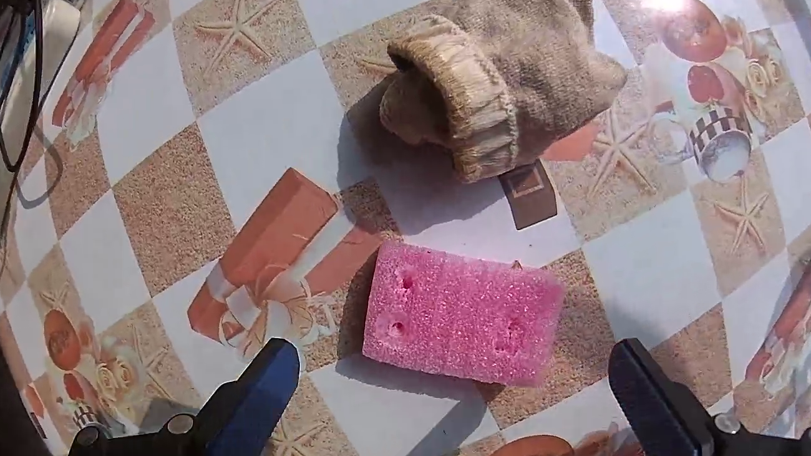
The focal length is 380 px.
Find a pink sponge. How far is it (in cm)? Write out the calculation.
Pixel: (463, 312)
Edges: (368, 297), (555, 336)
Apparent size = sqrt((555 - 368)^2 + (336 - 297)^2) = 191 px
Actual size ≈ 6.9 cm
Depth = focal length * actual size / apparent size = 380 * 6.9 / 191 = 13.7 cm
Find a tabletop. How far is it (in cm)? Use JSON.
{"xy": [681, 259], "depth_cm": 16.0}
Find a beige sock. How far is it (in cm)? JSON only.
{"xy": [494, 90], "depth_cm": 10.7}
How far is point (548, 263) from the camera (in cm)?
15.6
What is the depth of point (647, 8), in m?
0.15
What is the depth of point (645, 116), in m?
0.15
